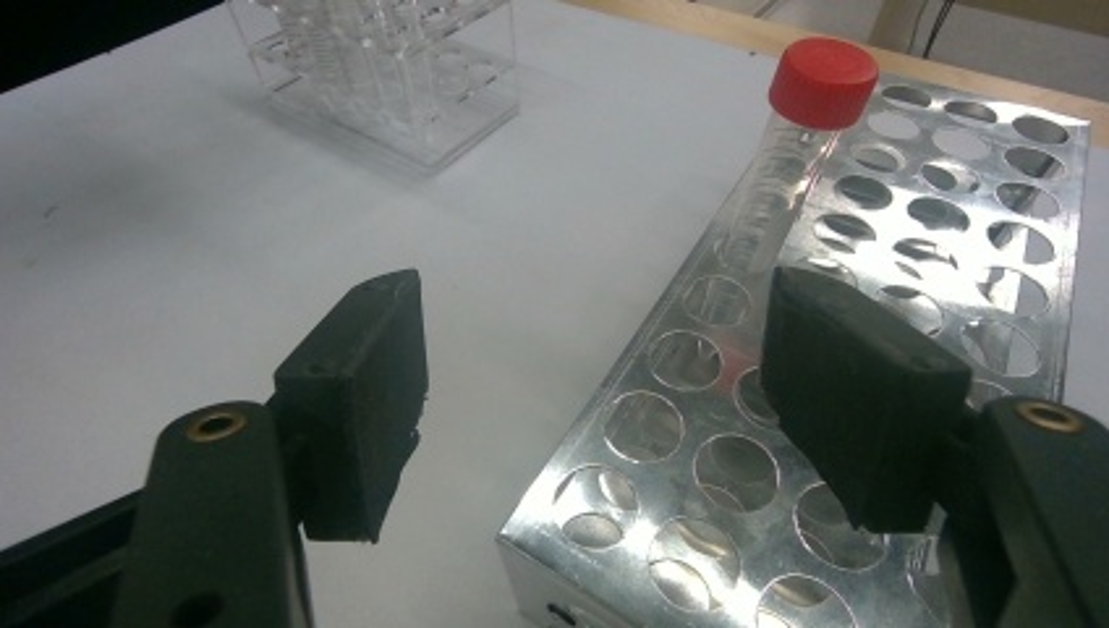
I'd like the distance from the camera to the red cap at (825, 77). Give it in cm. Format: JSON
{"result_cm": 12.0}
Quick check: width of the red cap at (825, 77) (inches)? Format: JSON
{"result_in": 0.8}
